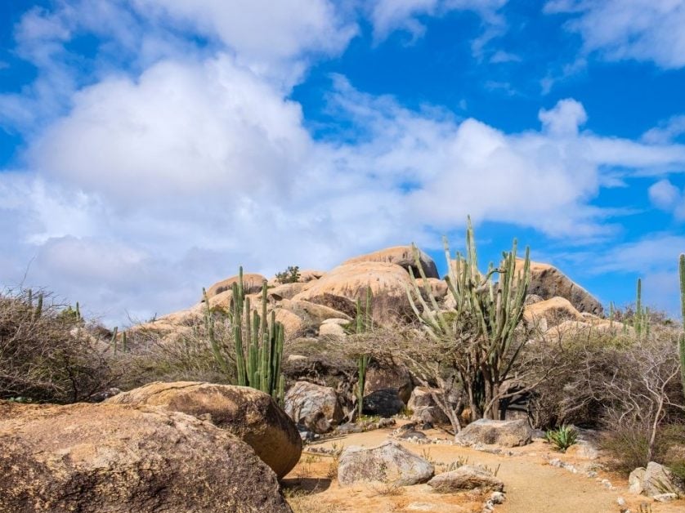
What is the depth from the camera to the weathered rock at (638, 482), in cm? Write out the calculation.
Edge pixels: (638, 467), (636, 494)
Actual size across the view ≈ 33.5 cm
Size in pixels = √((638 - 636)² + (494 - 467)²) = 27 px
Focal length ≈ 660 px
Depth = focal length · actual size / size in pixels = 660 · 33.5 / 27 = 818.9 cm
